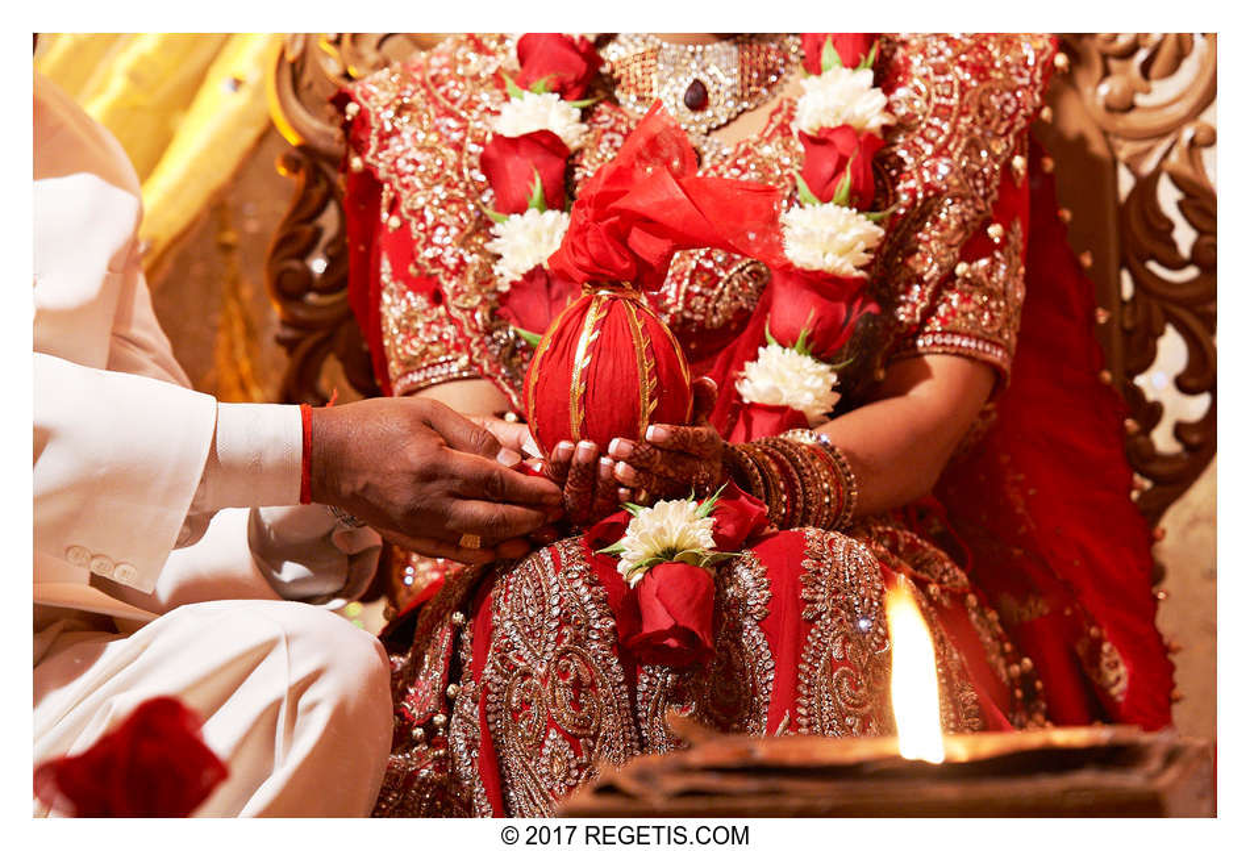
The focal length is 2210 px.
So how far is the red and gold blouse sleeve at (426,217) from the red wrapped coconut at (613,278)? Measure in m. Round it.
roughly 0.3 m
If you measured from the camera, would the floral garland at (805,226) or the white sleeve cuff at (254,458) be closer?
The white sleeve cuff is closer.
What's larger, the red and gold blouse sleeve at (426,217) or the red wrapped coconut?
Looks like the red and gold blouse sleeve.
